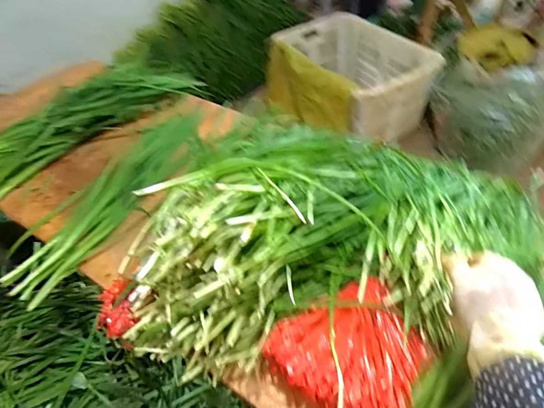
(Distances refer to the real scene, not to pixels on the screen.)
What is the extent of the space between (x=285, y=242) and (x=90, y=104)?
2.001 feet

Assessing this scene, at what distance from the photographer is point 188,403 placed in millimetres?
720

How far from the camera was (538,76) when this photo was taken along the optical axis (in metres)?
1.276

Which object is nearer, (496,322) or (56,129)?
(496,322)

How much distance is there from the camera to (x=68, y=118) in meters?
0.762

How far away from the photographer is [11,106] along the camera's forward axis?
904 millimetres

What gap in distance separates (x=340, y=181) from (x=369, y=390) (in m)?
0.296

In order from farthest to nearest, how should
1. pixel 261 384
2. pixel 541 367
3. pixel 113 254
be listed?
1. pixel 113 254
2. pixel 261 384
3. pixel 541 367

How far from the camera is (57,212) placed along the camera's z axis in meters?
0.660

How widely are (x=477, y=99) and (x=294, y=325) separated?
1.405 meters

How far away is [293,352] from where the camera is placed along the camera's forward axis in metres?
0.405

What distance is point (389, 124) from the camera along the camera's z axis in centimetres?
157.9

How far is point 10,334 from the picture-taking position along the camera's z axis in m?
0.675

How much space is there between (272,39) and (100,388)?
160.8cm

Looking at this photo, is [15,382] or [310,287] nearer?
[310,287]

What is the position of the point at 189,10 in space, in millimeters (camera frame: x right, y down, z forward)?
(-392, -935, 1759)

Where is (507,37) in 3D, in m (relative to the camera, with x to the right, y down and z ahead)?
(0.980, -0.694, 1.410)

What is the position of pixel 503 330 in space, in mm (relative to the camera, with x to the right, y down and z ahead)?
(177, 96, 259)

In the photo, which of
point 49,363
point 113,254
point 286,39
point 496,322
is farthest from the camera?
point 286,39

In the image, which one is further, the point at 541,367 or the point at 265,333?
the point at 265,333

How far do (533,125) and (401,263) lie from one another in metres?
1.262

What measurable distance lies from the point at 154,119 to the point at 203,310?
0.542 m

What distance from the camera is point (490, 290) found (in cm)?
28.8
